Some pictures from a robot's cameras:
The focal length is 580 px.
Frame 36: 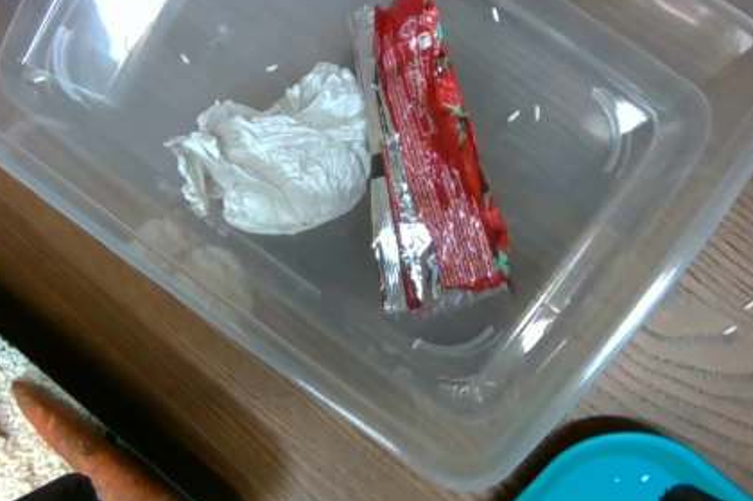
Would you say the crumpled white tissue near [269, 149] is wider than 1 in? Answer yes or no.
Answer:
Yes.
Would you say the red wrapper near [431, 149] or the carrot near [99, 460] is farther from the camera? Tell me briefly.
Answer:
I think the carrot.
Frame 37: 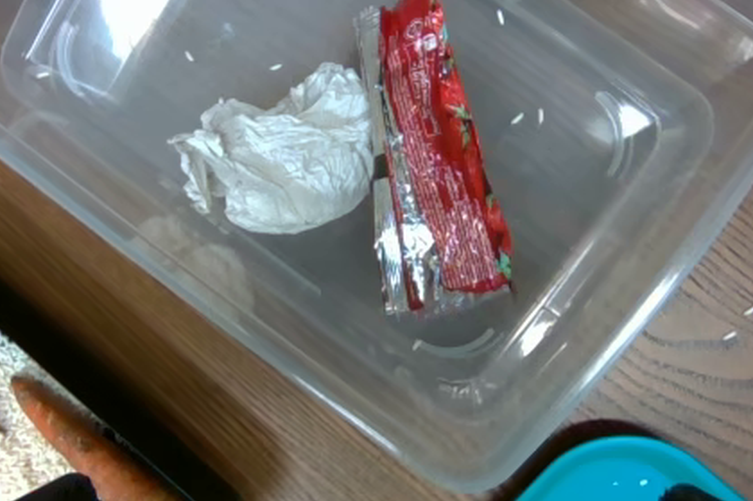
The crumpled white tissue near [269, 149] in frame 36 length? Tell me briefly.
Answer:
Roughly 3.4 in at its longest.
